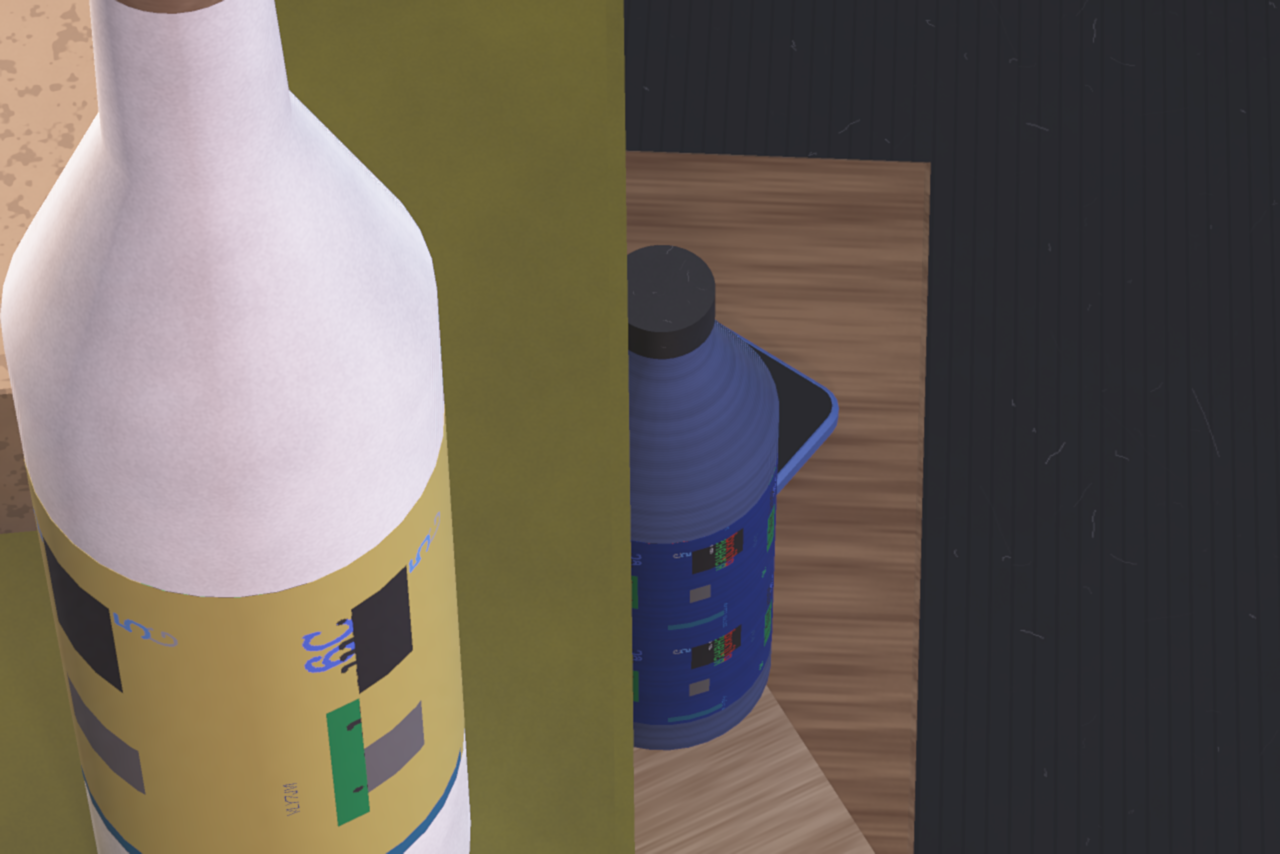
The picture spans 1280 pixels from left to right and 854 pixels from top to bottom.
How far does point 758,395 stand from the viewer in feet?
4.747

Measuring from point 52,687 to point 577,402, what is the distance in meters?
0.131

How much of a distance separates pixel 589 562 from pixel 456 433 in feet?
0.144

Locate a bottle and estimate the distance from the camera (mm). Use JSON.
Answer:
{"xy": [696, 506], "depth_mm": 1442}

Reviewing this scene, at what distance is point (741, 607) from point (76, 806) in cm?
48.0

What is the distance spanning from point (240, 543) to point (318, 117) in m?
0.279

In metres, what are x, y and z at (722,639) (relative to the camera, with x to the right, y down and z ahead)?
(0.024, 0.063, 1.507)

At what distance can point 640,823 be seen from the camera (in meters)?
1.536

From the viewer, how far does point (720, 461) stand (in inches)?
56.60

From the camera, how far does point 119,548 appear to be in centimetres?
89.0

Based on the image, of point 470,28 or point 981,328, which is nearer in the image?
point 470,28

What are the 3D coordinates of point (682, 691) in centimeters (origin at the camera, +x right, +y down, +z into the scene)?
(1.3, 7.9, 152.3)

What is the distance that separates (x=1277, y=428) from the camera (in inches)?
100.30

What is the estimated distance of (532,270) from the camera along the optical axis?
3.677 feet

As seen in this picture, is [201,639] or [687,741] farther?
[687,741]

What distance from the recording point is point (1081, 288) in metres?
2.597

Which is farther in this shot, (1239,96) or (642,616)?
(1239,96)

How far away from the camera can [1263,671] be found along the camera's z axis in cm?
246.7
